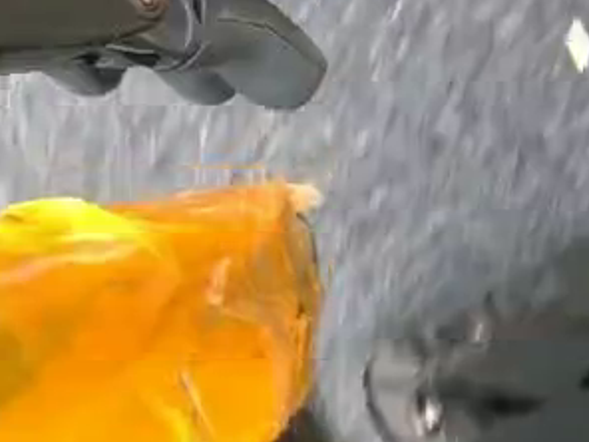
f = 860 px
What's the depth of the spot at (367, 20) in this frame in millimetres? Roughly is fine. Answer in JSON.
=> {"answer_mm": 647}
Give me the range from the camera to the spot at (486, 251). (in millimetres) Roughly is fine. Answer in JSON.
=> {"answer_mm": 625}
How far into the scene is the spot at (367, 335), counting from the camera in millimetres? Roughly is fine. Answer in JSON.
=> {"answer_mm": 660}
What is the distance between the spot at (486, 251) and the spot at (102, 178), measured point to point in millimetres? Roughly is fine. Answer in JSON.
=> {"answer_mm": 317}
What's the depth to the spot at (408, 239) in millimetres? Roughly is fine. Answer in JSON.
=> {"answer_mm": 643}
